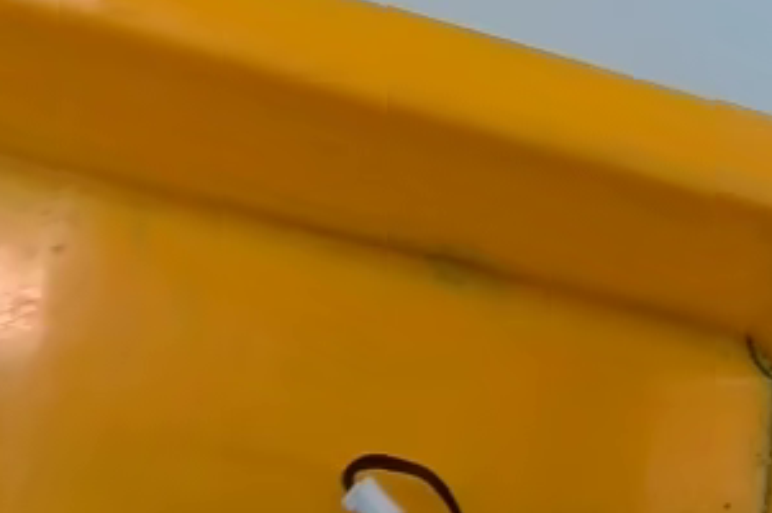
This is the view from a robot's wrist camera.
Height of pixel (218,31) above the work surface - 68 millimeters.
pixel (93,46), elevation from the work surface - 59 millimeters.
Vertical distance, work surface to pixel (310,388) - 0 millimeters.
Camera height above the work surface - 199 millimeters.
